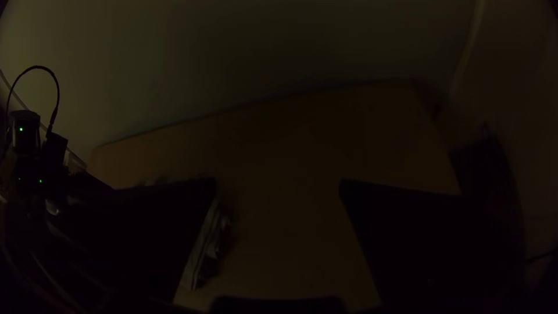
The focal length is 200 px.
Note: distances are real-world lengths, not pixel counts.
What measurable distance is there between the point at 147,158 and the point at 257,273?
16.45 inches

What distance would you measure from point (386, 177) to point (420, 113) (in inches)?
6.97

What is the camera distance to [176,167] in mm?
426

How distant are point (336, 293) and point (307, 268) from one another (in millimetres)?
66

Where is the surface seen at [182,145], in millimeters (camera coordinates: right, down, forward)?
(-238, 31, 460)

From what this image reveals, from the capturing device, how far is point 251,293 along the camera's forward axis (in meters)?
0.25

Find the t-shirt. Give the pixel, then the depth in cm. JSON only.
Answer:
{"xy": [200, 250], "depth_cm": 28.9}

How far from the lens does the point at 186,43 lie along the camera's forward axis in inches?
13.49

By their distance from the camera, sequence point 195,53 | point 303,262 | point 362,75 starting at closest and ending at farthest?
point 303,262, point 195,53, point 362,75

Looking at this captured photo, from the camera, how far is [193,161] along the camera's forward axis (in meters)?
0.42

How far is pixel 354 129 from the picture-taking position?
37.6 centimetres

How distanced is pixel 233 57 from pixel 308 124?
210 mm

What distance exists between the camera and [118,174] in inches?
18.50

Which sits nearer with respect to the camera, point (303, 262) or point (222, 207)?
point (303, 262)

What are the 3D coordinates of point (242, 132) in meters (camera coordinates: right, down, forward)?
(-0.077, 0.000, 0.434)

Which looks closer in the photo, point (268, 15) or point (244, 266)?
point (244, 266)

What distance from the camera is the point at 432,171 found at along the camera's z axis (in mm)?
284

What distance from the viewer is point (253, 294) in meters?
0.25
